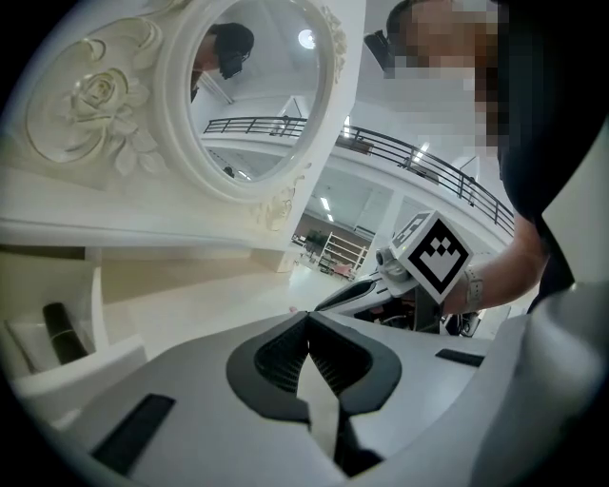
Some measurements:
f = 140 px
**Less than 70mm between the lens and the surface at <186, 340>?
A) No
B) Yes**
A) No

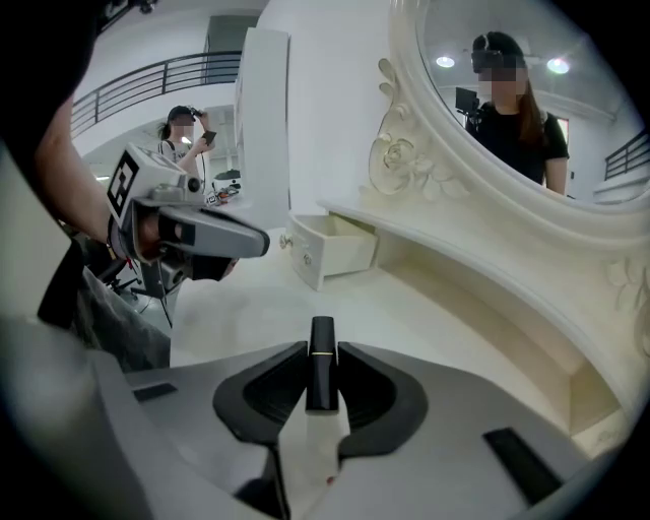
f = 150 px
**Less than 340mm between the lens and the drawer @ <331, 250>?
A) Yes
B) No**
A) Yes

